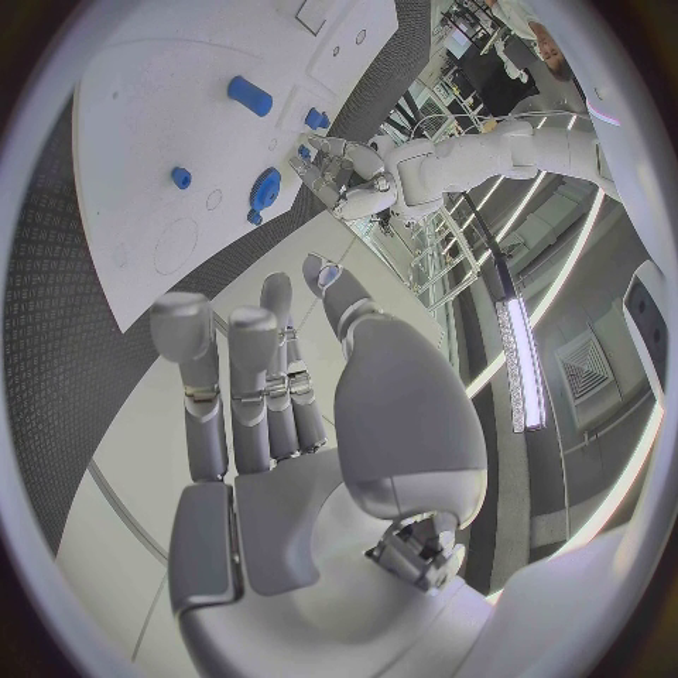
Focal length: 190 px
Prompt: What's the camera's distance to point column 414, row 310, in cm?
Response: Estimated at 128 cm.

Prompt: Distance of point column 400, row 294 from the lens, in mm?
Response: 1252 mm from the camera.

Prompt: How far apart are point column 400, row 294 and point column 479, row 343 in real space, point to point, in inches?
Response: Roughly 65 in in a straight line.

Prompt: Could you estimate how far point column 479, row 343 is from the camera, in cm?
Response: About 202 cm from the camera.

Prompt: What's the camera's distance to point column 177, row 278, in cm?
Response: Somewhere near 21 cm.

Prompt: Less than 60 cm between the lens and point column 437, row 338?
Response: No

